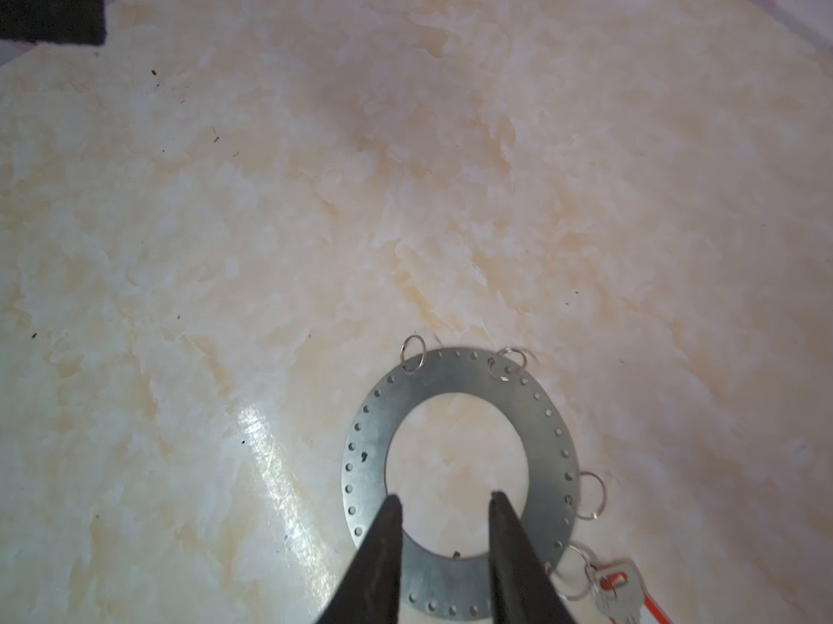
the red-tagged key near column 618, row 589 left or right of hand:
right
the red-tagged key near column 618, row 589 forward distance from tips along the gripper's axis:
1.6 inches
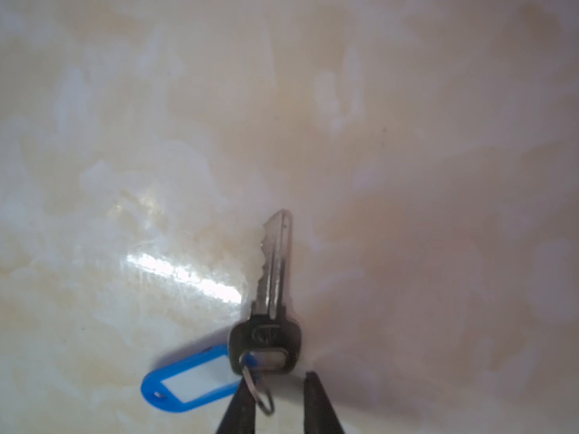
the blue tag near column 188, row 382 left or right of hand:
left
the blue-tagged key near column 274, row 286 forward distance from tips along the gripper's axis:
0.4 inches
